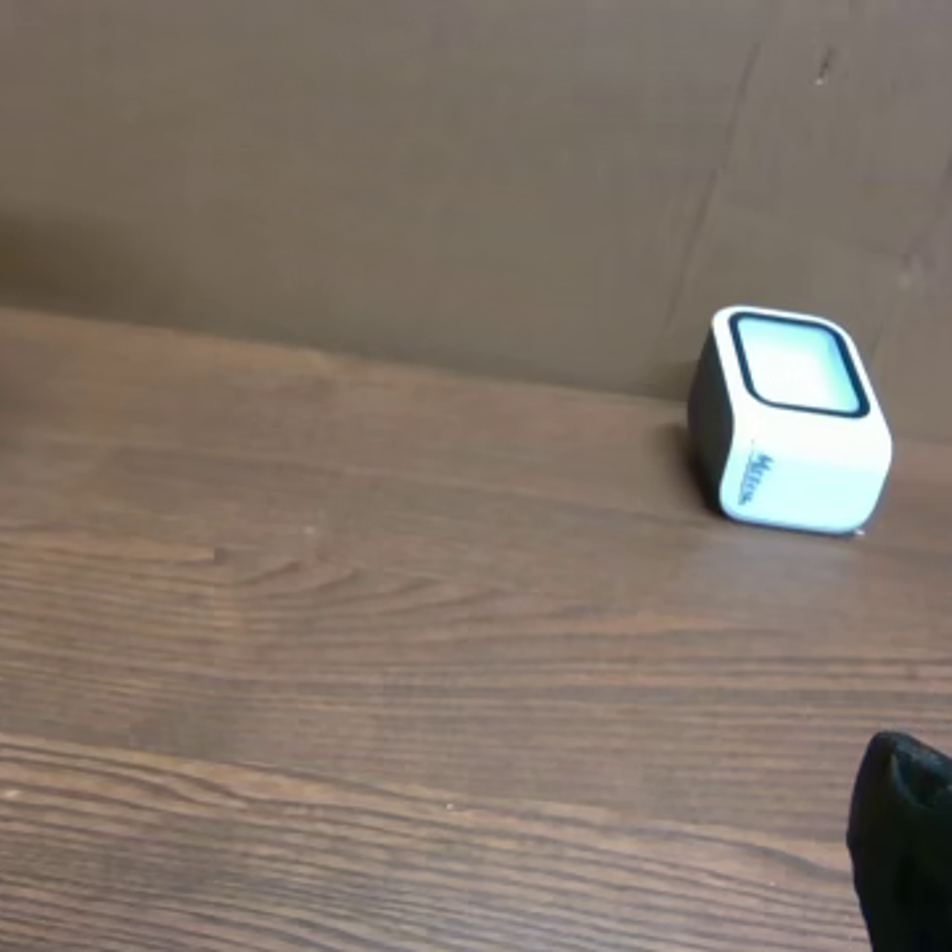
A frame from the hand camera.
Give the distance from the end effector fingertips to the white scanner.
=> about 43.9 cm
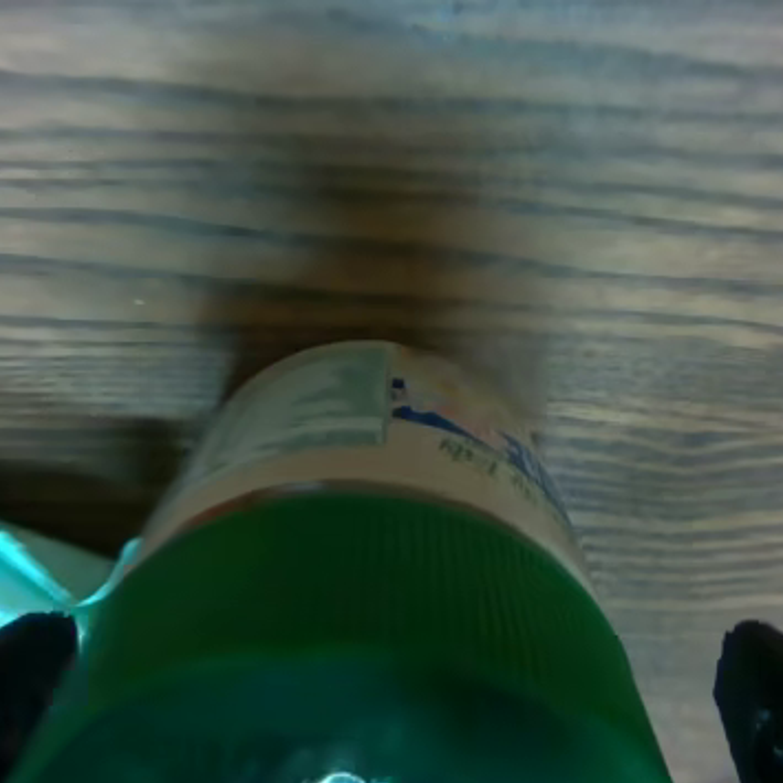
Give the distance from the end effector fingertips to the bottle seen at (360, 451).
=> about 3.2 cm
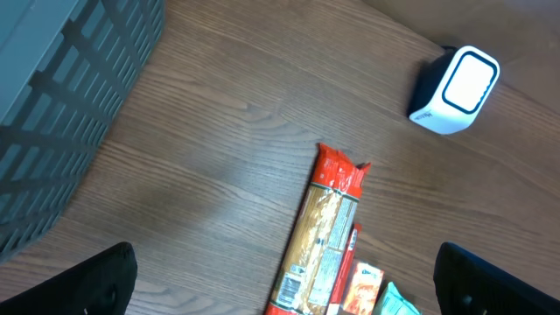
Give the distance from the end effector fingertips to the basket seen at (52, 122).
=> about 20.8 cm
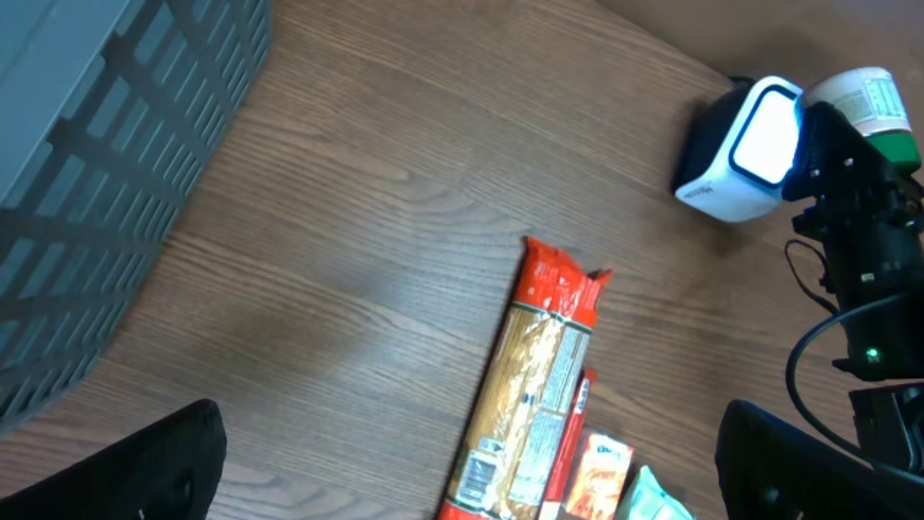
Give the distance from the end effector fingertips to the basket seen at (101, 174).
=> about 20.7 cm
